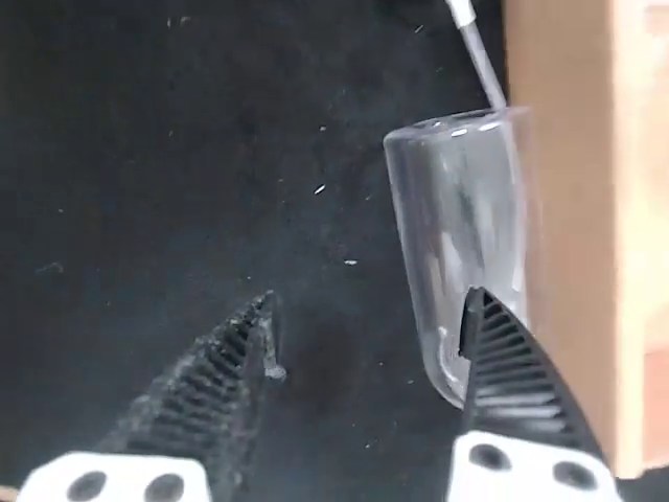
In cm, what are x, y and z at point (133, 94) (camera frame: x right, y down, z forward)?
(-6.0, -4.7, 14.9)

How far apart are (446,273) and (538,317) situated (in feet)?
0.122

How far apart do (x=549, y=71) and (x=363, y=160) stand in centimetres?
6.1

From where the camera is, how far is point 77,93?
0.482ft

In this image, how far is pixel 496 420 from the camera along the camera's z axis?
0.280ft

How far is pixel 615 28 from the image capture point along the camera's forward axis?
106 millimetres

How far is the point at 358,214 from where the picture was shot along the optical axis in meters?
0.166

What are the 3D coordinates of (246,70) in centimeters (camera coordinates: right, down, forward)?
(-2.6, -5.6, 15.1)

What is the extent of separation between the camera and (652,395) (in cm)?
17.1

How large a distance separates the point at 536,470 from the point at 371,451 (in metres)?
0.125

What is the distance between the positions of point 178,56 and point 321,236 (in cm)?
7.3

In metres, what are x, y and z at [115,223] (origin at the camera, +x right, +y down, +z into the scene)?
(-0.070, -0.007, 0.157)

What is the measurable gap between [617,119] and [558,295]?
0.211 ft

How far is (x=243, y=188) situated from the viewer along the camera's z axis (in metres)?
0.159

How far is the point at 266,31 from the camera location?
149 millimetres

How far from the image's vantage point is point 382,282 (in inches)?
6.81

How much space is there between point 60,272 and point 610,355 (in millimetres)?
170

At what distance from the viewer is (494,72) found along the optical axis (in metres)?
0.160
